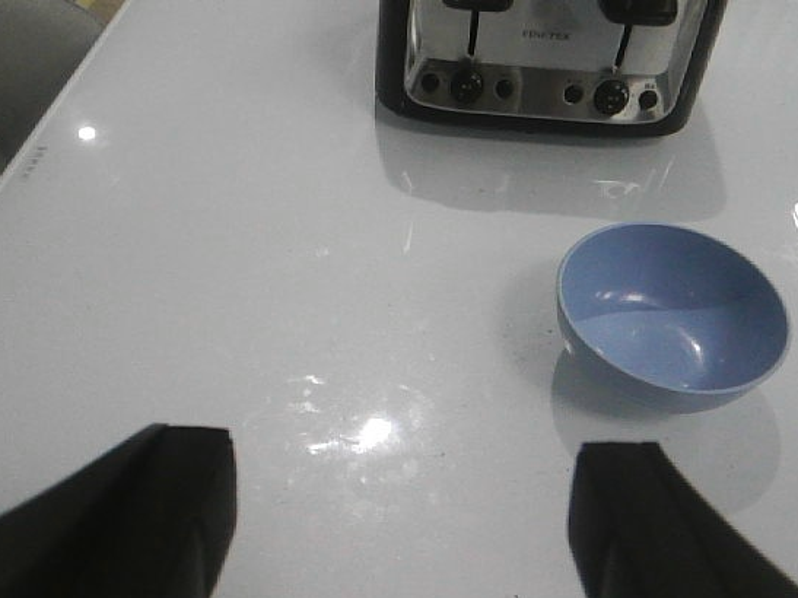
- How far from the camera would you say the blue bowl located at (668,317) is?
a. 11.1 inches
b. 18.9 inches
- b.
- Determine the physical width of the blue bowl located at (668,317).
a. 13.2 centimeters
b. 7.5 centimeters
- a.
